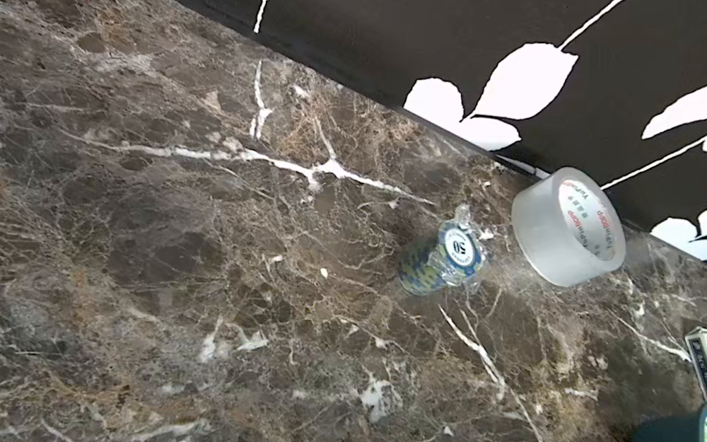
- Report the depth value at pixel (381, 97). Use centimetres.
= 46.7
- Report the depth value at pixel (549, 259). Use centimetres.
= 45.9
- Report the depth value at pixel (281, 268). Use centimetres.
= 31.6
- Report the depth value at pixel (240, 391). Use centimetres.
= 26.9
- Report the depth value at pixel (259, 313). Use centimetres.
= 29.5
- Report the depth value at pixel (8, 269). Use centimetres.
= 22.6
